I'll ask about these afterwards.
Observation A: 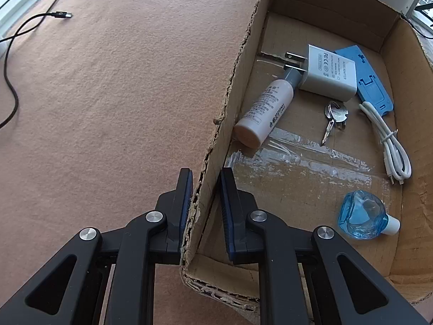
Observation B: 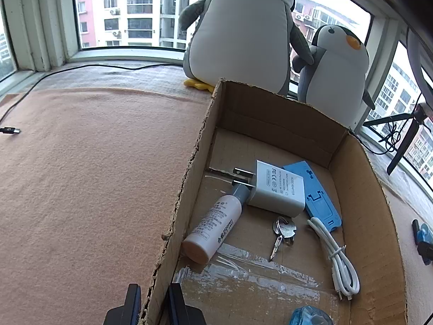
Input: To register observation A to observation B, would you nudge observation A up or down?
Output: down
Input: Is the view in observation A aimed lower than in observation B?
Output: yes
